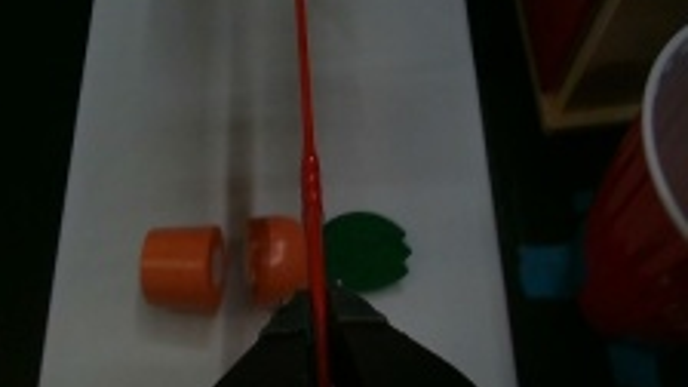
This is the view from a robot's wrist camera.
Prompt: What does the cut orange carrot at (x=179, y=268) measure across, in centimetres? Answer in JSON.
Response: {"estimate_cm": 4.0}

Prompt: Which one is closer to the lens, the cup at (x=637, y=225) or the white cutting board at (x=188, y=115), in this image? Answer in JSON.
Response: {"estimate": "cup"}

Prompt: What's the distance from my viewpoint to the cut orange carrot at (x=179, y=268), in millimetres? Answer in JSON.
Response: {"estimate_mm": 242}

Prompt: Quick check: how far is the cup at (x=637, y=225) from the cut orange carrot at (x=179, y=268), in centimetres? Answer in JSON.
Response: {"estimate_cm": 20.1}

